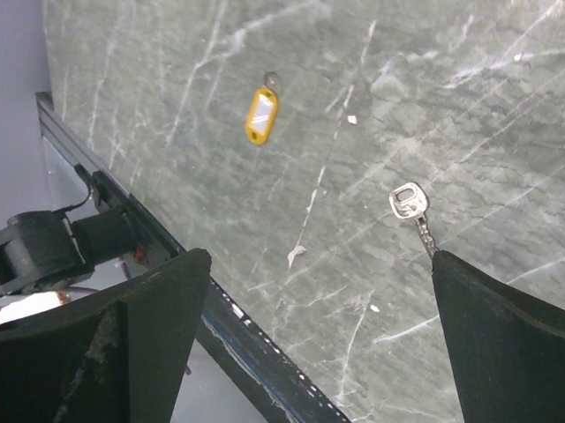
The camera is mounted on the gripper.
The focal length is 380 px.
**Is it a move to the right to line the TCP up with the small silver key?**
yes

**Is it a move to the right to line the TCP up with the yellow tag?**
no

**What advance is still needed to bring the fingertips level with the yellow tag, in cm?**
17.2 centimeters

